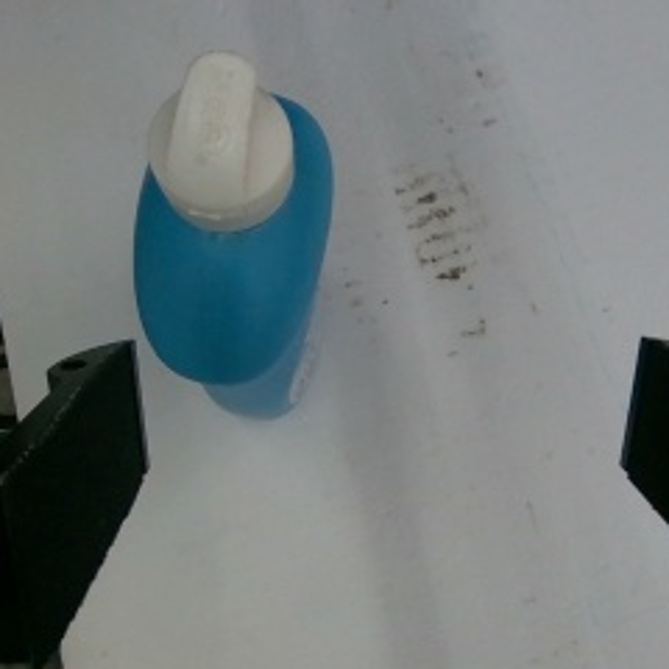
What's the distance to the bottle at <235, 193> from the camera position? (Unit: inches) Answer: It's about 5 in away.
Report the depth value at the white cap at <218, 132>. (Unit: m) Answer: About 0.13 m from the camera.
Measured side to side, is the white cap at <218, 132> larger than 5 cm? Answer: No.
